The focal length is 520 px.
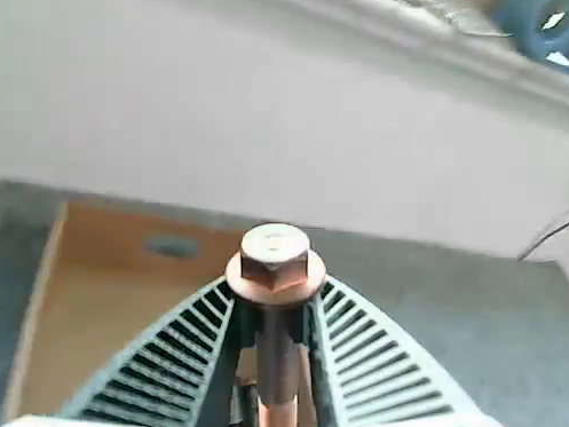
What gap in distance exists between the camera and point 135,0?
37.1 cm

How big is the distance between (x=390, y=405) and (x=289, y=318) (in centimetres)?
3.7

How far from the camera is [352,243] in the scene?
634 millimetres

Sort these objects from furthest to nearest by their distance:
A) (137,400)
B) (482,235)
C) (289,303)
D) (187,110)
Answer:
(482,235)
(187,110)
(289,303)
(137,400)

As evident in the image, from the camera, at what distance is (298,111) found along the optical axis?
48.7 centimetres

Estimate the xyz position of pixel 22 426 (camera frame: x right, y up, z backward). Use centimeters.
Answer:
(-3.7, -3.0, -7.4)

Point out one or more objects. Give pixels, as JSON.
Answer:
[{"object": "copper bolt", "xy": [274, 260]}]

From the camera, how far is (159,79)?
0.422m

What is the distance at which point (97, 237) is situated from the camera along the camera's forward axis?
391mm

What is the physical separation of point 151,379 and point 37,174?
0.416 metres

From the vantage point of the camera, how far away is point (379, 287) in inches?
23.30

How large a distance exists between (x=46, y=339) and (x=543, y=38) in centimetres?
52.1

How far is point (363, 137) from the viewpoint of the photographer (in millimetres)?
538

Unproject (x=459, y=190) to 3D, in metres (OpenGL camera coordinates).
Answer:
(0.215, 0.028, -0.639)

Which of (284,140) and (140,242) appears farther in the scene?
(284,140)

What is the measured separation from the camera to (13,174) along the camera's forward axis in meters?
0.445

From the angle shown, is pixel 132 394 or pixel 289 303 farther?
pixel 289 303

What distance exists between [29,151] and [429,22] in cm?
36.2
